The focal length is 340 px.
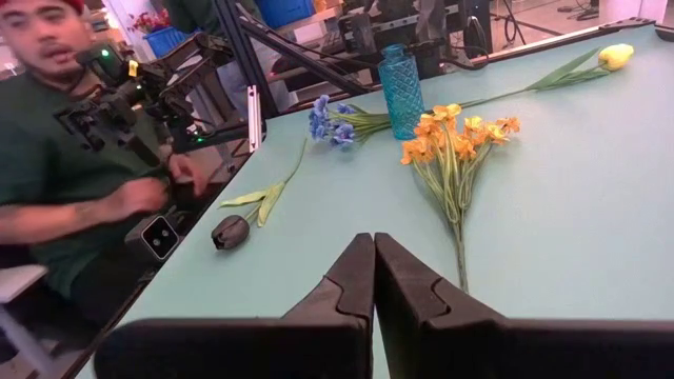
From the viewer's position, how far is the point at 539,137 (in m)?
0.42

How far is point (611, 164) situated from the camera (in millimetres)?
337

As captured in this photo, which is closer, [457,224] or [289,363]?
[289,363]

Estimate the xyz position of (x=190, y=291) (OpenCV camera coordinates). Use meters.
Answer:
(-0.159, 0.105, 0.355)

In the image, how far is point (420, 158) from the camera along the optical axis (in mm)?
426

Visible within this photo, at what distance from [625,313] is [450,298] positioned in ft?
0.74

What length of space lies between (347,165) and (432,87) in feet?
0.89

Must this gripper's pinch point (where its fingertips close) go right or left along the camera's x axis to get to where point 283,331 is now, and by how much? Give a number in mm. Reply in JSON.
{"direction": "left", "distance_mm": 17}

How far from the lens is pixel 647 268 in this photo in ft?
0.77

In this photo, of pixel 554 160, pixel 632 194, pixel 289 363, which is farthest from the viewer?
pixel 554 160

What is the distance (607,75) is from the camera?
1.667 feet

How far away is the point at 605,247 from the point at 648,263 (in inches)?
1.05

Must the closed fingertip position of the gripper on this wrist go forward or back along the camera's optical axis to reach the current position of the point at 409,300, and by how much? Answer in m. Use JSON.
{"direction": "back", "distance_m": 0.043}

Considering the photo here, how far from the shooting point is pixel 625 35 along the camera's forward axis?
1.955ft

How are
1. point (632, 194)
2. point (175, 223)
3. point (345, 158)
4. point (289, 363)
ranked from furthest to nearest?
point (345, 158) → point (175, 223) → point (632, 194) → point (289, 363)

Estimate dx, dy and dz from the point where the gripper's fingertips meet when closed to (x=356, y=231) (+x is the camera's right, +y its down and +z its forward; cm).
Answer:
(0.5, 2.5, 25.7)

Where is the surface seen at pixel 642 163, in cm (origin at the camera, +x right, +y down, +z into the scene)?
(29.0, -2.6, 32.6)

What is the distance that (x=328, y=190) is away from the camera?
460 mm

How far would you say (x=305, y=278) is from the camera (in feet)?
1.07

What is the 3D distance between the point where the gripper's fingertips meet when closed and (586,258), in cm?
23.0

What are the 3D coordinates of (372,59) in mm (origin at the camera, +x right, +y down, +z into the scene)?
(48, -211, 547)

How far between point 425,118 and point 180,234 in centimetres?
35.5

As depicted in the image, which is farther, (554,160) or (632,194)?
(554,160)

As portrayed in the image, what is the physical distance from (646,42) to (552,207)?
477 mm

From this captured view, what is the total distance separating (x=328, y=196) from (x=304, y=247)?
3.91 inches

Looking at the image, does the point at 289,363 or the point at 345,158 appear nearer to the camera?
the point at 289,363

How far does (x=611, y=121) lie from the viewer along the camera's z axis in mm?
401
